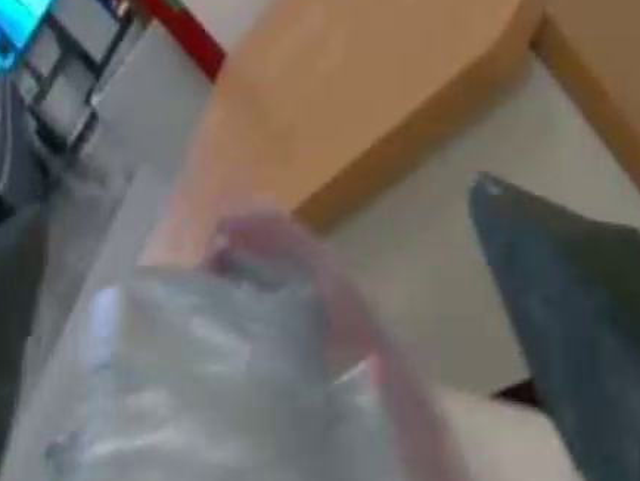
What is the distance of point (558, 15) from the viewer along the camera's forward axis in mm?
362

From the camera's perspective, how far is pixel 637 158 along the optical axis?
38.9cm

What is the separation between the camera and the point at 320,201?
440 mm

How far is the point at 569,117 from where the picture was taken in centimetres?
38.2

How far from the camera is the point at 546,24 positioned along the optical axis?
0.36 meters

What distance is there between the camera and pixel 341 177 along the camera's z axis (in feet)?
1.40
